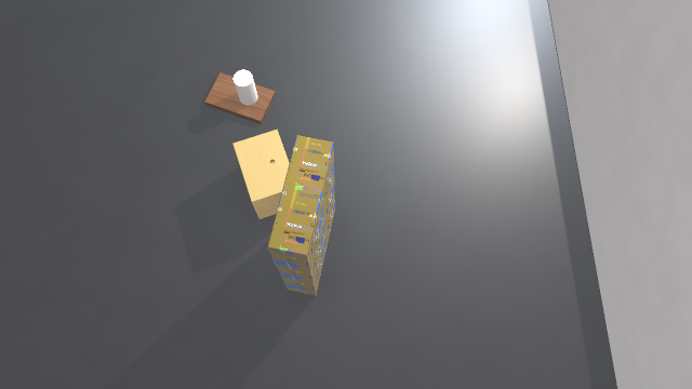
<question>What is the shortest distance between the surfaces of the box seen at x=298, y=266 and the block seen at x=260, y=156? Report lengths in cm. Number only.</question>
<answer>0.8</answer>
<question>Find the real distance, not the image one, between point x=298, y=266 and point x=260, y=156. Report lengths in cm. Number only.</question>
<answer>17.6</answer>
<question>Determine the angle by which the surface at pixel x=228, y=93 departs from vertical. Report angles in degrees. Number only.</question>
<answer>90</answer>
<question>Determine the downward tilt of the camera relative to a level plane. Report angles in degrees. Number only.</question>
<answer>70</answer>
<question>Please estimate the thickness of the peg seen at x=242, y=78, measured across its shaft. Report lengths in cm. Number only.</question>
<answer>2.4</answer>
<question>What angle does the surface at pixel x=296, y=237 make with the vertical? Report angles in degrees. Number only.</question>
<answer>90</answer>
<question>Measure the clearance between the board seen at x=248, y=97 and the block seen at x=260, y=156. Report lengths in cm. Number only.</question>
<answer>4.6</answer>
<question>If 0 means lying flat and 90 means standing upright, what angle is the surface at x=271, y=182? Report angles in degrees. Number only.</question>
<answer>0</answer>
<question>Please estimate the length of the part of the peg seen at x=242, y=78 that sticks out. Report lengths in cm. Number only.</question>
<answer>4.6</answer>
